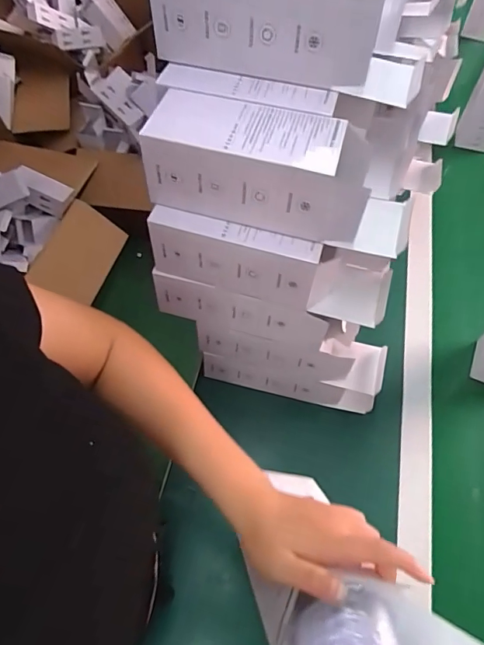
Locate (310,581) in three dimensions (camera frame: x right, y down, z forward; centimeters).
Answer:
(4.5, 16.9, 28.0)

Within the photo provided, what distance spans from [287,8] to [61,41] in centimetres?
171.4

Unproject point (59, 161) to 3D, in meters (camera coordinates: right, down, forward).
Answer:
(-0.624, -0.550, 1.530)

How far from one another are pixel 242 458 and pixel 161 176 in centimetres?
25.2

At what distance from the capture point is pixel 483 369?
63.0cm

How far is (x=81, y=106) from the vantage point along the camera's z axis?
1485mm

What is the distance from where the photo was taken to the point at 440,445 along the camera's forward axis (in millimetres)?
614

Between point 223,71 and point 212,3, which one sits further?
point 223,71

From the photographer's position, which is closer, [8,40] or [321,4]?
[321,4]

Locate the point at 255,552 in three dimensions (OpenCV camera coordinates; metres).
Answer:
(0.010, 0.165, 0.310)

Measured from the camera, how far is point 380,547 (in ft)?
0.981

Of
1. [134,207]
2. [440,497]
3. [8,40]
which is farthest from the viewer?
[8,40]

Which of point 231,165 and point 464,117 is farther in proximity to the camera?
point 464,117

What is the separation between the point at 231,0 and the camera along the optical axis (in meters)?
0.363

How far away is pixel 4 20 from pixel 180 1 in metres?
1.786

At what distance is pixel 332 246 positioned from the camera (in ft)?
1.306

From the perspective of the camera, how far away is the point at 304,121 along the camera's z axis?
0.374m

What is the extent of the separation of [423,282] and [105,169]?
1235mm

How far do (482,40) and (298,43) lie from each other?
1186mm

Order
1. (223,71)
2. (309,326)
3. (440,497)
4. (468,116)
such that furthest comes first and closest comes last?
1. (468,116)
2. (440,497)
3. (309,326)
4. (223,71)

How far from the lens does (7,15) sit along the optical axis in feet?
5.633

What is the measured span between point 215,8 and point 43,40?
5.688 feet

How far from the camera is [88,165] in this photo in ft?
5.021
